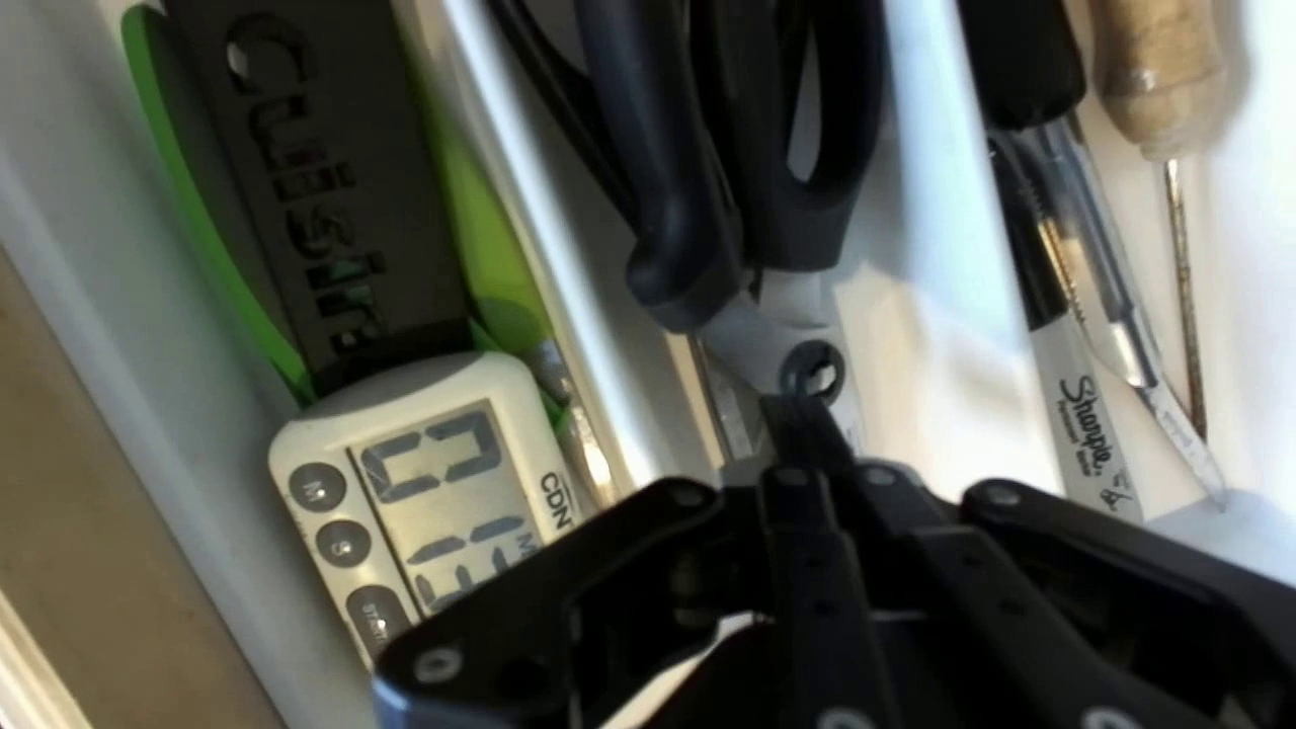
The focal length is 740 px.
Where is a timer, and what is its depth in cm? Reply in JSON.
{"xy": [425, 495], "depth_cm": 17.7}
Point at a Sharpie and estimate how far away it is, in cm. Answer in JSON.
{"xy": [1088, 435], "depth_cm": 21.1}
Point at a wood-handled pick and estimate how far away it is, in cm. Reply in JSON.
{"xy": [1159, 81], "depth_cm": 18.2}
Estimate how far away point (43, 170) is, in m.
0.147
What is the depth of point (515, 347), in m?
0.195
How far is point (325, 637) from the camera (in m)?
0.180
